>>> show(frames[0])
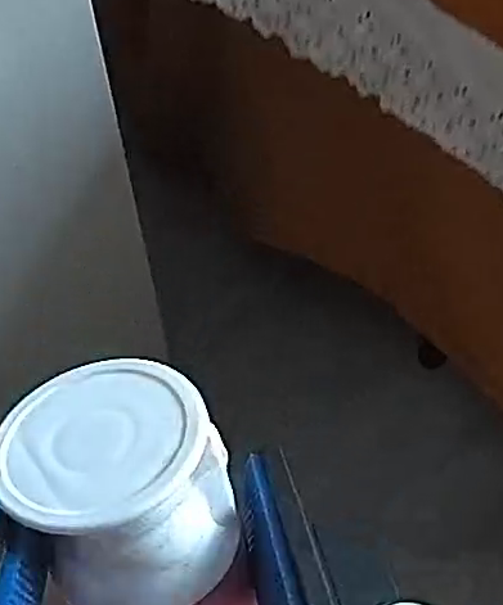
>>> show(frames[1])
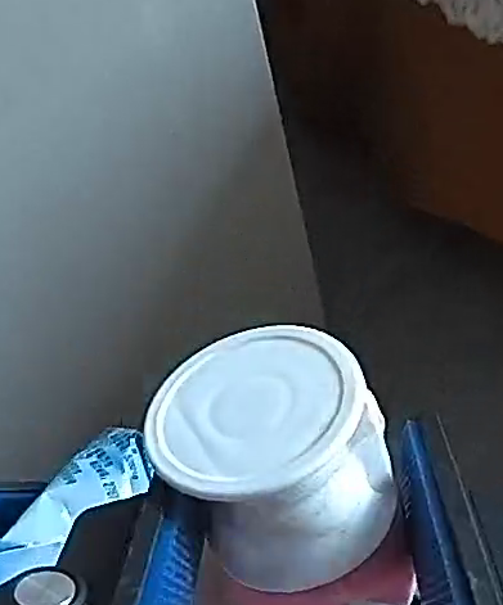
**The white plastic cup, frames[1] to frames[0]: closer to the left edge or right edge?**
left edge

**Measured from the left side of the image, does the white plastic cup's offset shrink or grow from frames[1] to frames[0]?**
shrink

